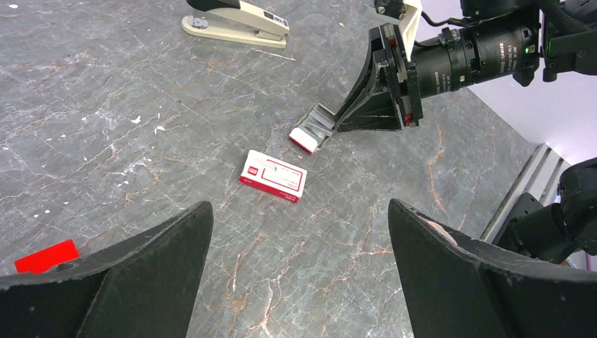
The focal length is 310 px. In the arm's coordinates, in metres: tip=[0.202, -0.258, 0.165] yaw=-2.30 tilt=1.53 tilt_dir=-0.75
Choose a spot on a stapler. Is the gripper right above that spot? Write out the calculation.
Stapler: pixel (229, 26)
Going straight down, the gripper lands at: (241, 291)
Error right in the picture: about -0.065 m
Error up in the picture: about 0.358 m
Picture right, in the arm's axes = (cos(yaw), sin(yaw)) = (cos(-2.30), sin(-2.30)) = (-0.666, -0.746)
Picture up, in the arm's axes = (-sin(yaw), cos(yaw)) = (0.746, -0.666)
Move = error right * picture right + error up * picture up = -0.065 * (-0.666, -0.746) + 0.358 * (0.746, -0.666) = (0.310, -0.190) m
Target = tip + move = (0.202, -0.258) + (0.310, -0.190) = (0.512, -0.448) m
Length of the move = sqrt(0.310^2 + (-0.190)^2) = 0.364 m
Lined up (within 0.02 m)? 0.364 >= 0.02, so no
